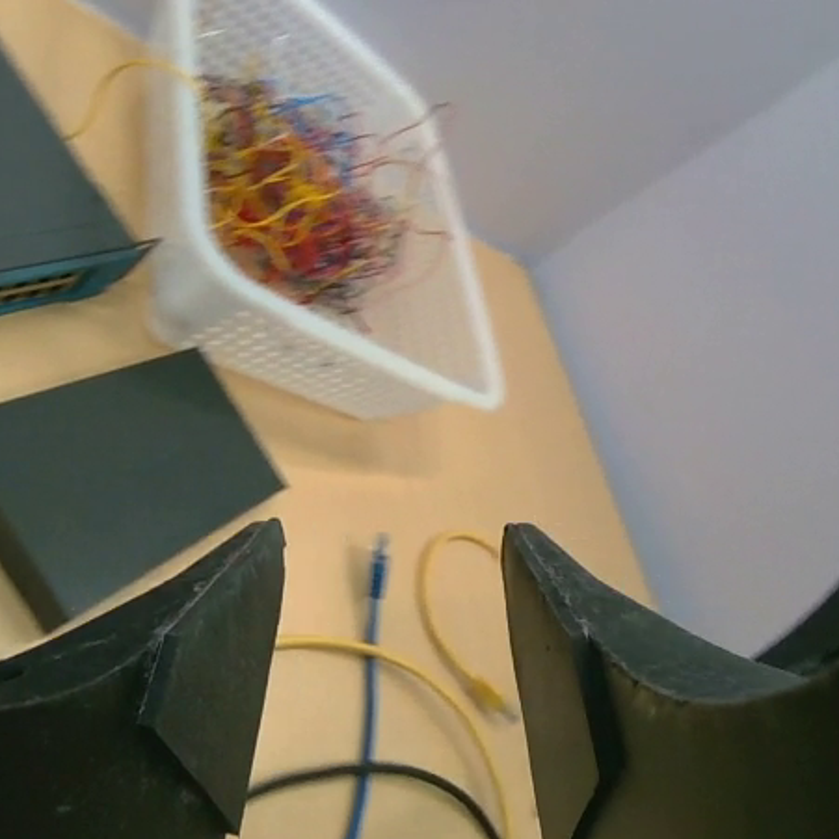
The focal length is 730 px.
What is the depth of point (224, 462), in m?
0.374
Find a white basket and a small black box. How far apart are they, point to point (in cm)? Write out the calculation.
White basket: pixel (376, 361), depth ≈ 43.9 cm
Small black box: pixel (101, 475), depth ≈ 32.0 cm
Offset in the image plane ≈ 13.2 cm
Depth offset = 43.9 − 32.0 = 11.9 cm
Total distance = √(offset in the image plane² + depth offset²) = √(13.2² + 11.9²) = 17.8 cm
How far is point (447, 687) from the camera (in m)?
0.473
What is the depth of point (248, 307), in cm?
37.7
